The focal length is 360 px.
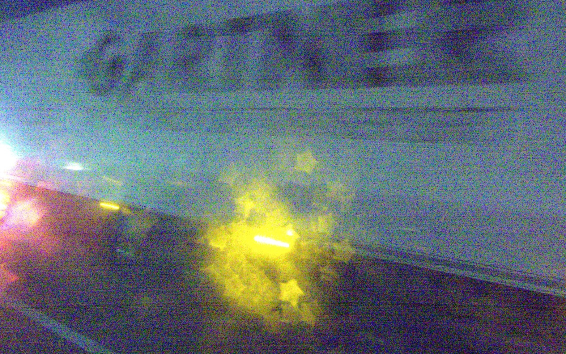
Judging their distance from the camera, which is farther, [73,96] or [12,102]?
[12,102]

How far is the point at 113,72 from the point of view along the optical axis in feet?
17.1

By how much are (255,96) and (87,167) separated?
10.0 ft

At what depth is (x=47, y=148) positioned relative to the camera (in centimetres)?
589

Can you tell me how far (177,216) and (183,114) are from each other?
3.90ft

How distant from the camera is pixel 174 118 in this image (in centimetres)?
448

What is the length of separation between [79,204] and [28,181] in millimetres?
1625

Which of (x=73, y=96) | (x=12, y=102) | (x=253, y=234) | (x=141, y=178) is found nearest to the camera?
(x=253, y=234)

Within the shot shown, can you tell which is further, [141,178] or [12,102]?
[12,102]

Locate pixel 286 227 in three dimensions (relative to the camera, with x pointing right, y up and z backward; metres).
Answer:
(0.04, -0.48, -3.49)

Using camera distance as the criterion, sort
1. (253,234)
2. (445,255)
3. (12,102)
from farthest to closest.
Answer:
1. (12,102)
2. (253,234)
3. (445,255)

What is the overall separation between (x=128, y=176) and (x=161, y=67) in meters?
1.45

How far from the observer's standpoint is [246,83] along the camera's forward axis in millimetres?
3961

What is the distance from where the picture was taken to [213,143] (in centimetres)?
413

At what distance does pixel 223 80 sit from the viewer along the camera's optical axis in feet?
13.5

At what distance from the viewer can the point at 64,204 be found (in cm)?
557

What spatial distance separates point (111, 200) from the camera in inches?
193

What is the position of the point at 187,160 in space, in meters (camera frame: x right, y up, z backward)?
(-1.15, 0.18, -4.31)

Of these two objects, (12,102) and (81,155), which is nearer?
(81,155)

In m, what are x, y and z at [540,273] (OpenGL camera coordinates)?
(1.81, -0.66, -2.48)

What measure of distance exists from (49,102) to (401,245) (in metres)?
5.98

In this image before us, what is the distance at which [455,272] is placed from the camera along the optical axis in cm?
270

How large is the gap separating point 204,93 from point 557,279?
147 inches
